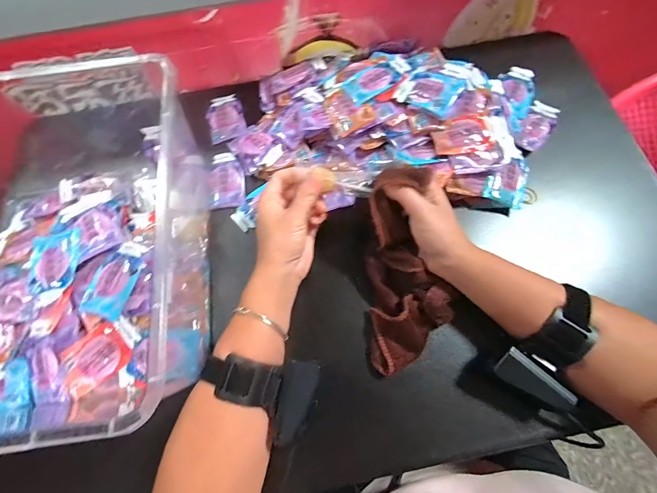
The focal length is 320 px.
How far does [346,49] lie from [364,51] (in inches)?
1.01

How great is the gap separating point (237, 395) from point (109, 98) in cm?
44.5

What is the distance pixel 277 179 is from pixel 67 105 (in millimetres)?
353

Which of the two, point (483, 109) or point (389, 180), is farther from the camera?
point (483, 109)

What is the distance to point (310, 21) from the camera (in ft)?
1.325

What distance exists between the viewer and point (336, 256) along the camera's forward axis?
38.3 cm

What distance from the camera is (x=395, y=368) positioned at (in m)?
0.309

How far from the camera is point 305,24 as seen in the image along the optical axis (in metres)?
0.405

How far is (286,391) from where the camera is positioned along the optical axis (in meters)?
0.274

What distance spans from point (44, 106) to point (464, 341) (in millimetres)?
612

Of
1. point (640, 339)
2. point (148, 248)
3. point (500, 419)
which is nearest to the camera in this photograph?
point (640, 339)

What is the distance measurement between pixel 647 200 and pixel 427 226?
0.302 m

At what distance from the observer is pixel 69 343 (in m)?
0.307

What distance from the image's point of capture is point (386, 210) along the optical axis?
0.306m

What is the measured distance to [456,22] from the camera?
44.2 cm

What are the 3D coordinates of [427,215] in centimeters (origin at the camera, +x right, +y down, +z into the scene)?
(9.2, -2.9, 29.4)

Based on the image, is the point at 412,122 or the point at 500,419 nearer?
the point at 500,419

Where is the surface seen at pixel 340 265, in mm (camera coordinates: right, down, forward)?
(14, 23, 380)

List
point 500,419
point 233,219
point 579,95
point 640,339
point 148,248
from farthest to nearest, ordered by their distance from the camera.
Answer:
point 579,95 → point 233,219 → point 148,248 → point 500,419 → point 640,339

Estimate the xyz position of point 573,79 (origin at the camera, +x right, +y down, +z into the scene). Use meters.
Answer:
(0.344, -0.235, 0.447)

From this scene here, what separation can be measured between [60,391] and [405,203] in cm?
36.8

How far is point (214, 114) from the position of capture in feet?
1.428

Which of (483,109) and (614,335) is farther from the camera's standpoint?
(483,109)
